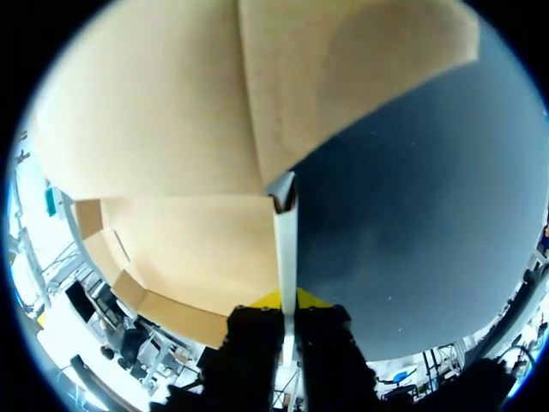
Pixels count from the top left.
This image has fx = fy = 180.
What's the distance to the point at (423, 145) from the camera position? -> 7.9 cm
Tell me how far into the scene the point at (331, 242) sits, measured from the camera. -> 11.3 cm
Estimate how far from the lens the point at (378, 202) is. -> 9.9 cm
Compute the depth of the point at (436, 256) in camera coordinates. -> 10.4 cm
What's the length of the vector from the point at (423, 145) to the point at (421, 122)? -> 1.5 cm
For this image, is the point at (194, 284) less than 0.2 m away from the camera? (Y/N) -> Y
